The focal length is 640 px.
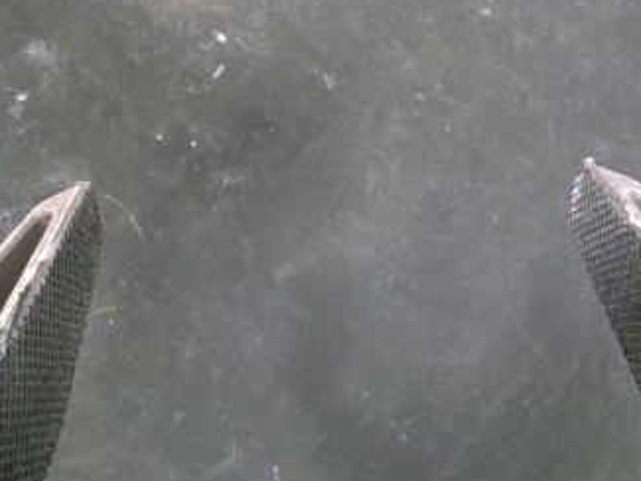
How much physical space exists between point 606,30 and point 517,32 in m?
0.048

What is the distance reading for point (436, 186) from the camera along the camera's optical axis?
283 mm

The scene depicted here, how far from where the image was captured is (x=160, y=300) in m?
0.249

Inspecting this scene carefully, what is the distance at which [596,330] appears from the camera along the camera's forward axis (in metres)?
0.289

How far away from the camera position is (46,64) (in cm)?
25.4

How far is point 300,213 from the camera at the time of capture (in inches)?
10.55

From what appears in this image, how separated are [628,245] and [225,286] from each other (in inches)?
6.64

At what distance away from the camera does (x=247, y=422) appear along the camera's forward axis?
249mm

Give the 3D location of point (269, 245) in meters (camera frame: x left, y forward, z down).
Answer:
(0.021, 0.263, 0.002)

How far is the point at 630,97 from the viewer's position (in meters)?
0.313

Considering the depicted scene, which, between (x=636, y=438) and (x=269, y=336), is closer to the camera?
(x=269, y=336)

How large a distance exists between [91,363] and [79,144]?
0.286 ft

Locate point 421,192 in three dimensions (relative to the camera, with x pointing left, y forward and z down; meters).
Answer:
(-0.044, 0.281, -0.021)

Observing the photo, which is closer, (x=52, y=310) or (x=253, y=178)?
(x=52, y=310)

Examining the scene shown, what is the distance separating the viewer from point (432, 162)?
0.935 feet

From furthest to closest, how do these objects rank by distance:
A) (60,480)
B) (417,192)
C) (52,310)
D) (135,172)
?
1. (417,192)
2. (135,172)
3. (60,480)
4. (52,310)

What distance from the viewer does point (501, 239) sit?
0.286 m

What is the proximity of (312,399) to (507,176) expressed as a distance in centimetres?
13.2

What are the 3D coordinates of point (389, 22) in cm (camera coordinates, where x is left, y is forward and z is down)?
(-3.2, 29.1, -10.0)

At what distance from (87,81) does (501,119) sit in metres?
0.184

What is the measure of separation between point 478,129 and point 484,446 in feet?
0.451

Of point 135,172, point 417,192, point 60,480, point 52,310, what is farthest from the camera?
point 417,192

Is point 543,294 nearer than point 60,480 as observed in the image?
No
